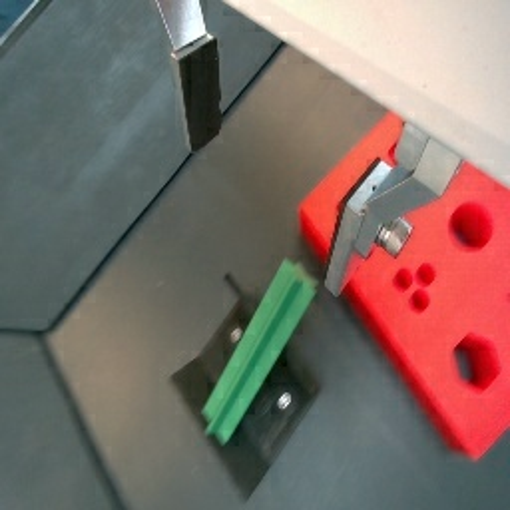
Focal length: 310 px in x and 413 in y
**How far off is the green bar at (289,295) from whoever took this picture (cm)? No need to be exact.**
Somewhere near 26 cm.

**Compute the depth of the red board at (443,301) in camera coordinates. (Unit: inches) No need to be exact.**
11 in, roughly.

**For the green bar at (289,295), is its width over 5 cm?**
No.

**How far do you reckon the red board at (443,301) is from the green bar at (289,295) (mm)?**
146 mm

